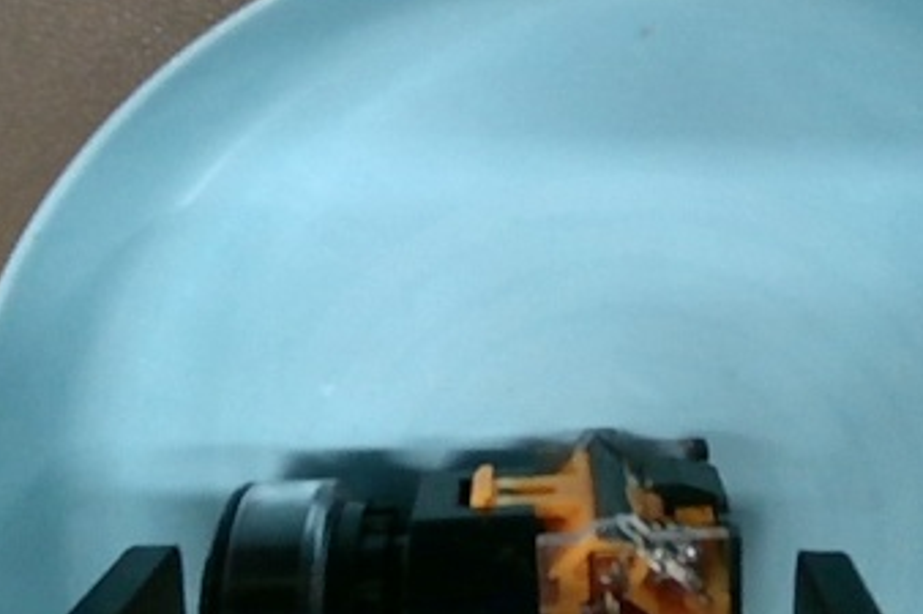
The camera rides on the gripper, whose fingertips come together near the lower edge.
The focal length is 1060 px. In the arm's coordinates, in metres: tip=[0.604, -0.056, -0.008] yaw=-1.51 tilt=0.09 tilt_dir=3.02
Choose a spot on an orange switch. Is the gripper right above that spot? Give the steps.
Orange switch: pixel (561, 612)
Spot straight below the gripper: (488, 610)
Offset right in the picture ≈ 0.012 m
Offset up in the picture ≈ 0.019 m
Picture right, in the arm's axes = (cos(yaw), sin(yaw)) = (cos(-1.51), sin(-1.51)) = (0.061, -0.998)
Picture up, in the arm's axes = (-sin(yaw), cos(yaw)) = (0.998, 0.061)
Move = offset right × picture right + offset up × picture up = 0.012 × (0.061, -0.998) + 0.019 × (0.998, 0.061) = (0.020, -0.011) m
New position = tip + move = (0.604, -0.056) + (0.020, -0.011) = (0.624, -0.067) m
Distance to move = √(0.020² + (-0.011)²) = 0.023 m
Lined up (within 0.02 m)? 0.023 ≥ 0.02, so no
